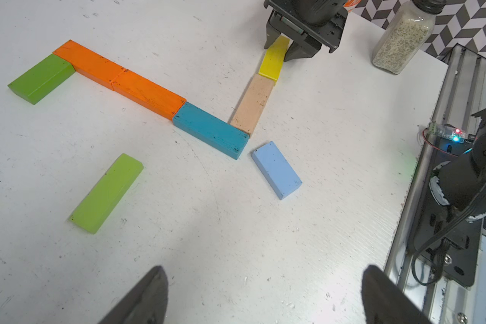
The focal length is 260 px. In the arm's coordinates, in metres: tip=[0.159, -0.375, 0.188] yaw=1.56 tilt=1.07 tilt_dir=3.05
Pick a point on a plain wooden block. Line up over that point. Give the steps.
Plain wooden block: pixel (250, 108)
Where the gripper would land: (227, 297)
Error right in the picture ≈ 0.019 m
Error up in the picture ≈ 0.195 m
Picture right, in the arm's axes = (cos(yaw), sin(yaw)) = (cos(1.56), sin(1.56)) = (0.011, 1.000)
Picture up, in the arm's axes = (-sin(yaw), cos(yaw)) = (-1.000, 0.011)
Move = error right × picture right + error up × picture up = 0.019 × (0.011, 1.000) + 0.195 × (-1.000, 0.011) = (-0.195, 0.021) m
New position = tip + move = (0.159, -0.375) + (-0.195, 0.021) = (-0.036, -0.354) m
Distance to move = √((-0.195)² + 0.021²) = 0.196 m
Lined up before moving (within 0.02 m)? 0.196 ≥ 0.02, so no
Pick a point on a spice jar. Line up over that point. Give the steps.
Spice jar: pixel (411, 27)
Where the gripper would land: (227, 297)
Error right in the picture ≈ 0.229 m
Error up in the picture ≈ 0.292 m
Picture right, in the arm's axes = (cos(yaw), sin(yaw)) = (cos(1.56), sin(1.56)) = (0.011, 1.000)
Picture up, in the arm's axes = (-sin(yaw), cos(yaw)) = (-1.000, 0.011)
Move = error right × picture right + error up × picture up = 0.229 × (0.011, 1.000) + 0.292 × (-1.000, 0.011) = (-0.289, 0.232) m
New position = tip + move = (0.159, -0.375) + (-0.289, 0.232) = (-0.130, -0.143) m
Distance to move = √((-0.289)² + 0.232²) = 0.371 m
Lined up before moving (within 0.02 m)? 0.371 ≥ 0.02, so no
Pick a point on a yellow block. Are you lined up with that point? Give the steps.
Yellow block: pixel (270, 68)
Where the gripper would land: (227, 297)
Error right in the picture ≈ 0.048 m
Error up in the picture ≈ 0.265 m
Picture right, in the arm's axes = (cos(yaw), sin(yaw)) = (cos(1.56), sin(1.56)) = (0.011, 1.000)
Picture up, in the arm's axes = (-sin(yaw), cos(yaw)) = (-1.000, 0.011)
Move = error right × picture right + error up × picture up = 0.048 × (0.011, 1.000) + 0.265 × (-1.000, 0.011) = (-0.264, 0.051) m
New position = tip + move = (0.159, -0.375) + (-0.264, 0.051) = (-0.105, -0.324) m
Distance to move = √((-0.264)² + 0.051²) = 0.269 m
Lined up (within 0.02 m)? 0.269 ≥ 0.02, so no
